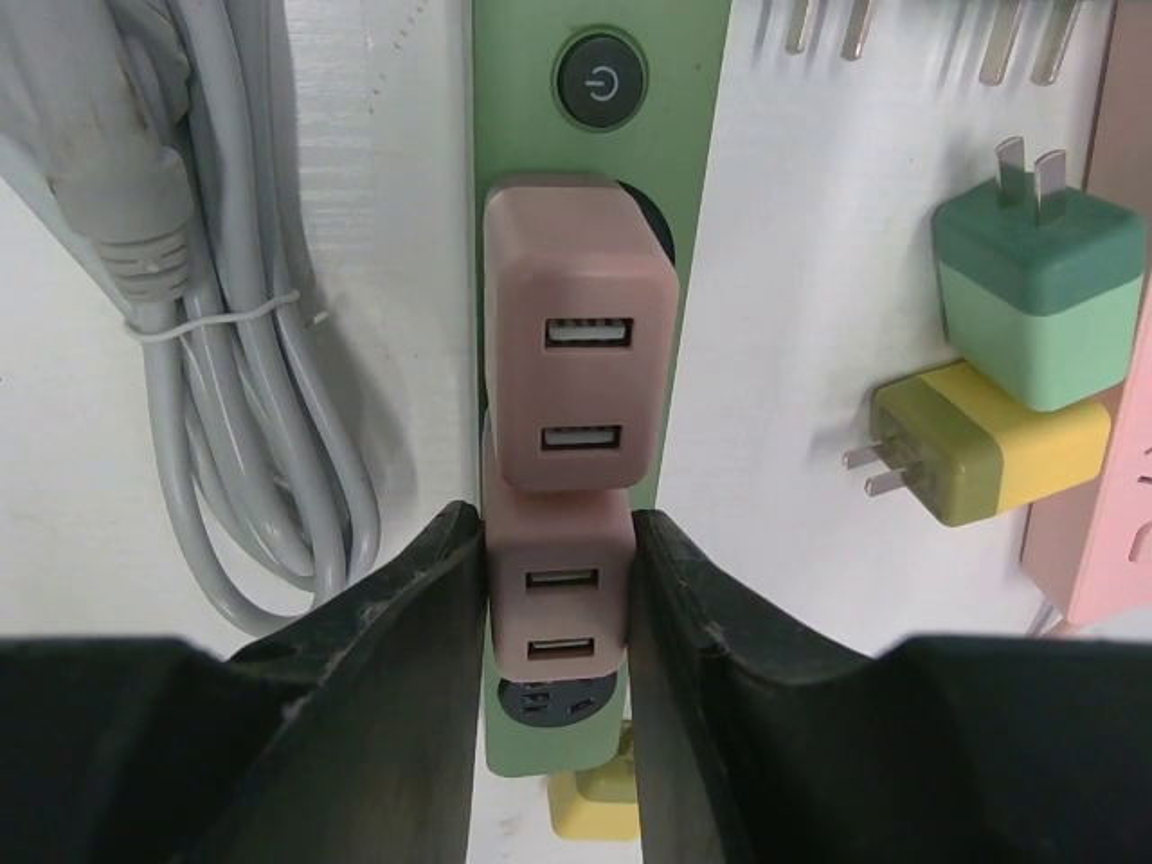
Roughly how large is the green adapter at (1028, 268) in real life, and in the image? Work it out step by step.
Physical span ≈ 5.5 cm
Opposite edges: (948, 202), (1130, 352)
Span in the image = √((1130 - 948)² + (352 - 202)²) = 236 px
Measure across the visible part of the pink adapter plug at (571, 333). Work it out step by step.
Physical span ≈ 2.6 cm
Opposite edges: (486, 333), (672, 333)
Span in the image = 672 - 486 = 186 px
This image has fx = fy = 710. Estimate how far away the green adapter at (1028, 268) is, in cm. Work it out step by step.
Depth = focal length · physical span / span in the image = 710 · 5.5 / 236 = 16.5 cm
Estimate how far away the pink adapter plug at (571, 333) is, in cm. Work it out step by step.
Depth = focal length · physical span / span in the image = 710 · 2.6 / 186 = 9.9 cm
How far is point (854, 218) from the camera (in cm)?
17.9
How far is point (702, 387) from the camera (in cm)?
20.0
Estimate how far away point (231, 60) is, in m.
0.122
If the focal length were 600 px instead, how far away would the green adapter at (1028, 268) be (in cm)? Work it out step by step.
Depth = focal length · physical span / span in the image = 600 · 5.5 / 236 = 14.0 cm
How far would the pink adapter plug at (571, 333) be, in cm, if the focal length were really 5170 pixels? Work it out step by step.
Depth = focal length · physical span / span in the image = 5170 · 2.6 / 186 = 72.3 cm
